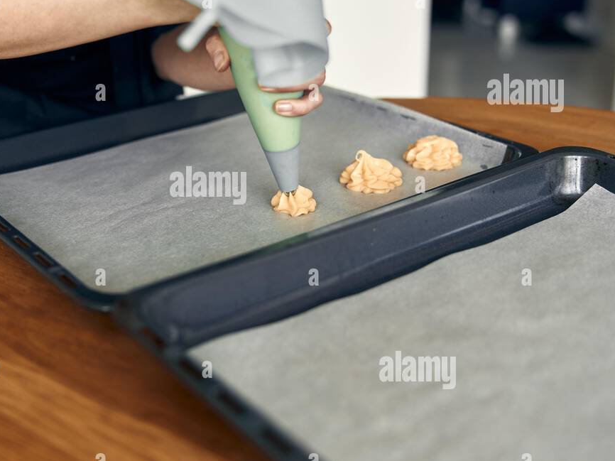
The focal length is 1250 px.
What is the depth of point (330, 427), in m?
0.686
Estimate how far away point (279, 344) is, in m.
0.741
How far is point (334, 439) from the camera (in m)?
0.680
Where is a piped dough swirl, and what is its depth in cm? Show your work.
Position in the image: (371, 175)
Endpoints: (340, 174), (403, 177)
Span in the image = sqrt((403 - 340)^2 + (177 - 174)^2) = 63 px
Actual span ≈ 4.8 cm
Depth = focal length * actual span / span in the image = 1250 * 4.8 / 63 = 95.2 cm
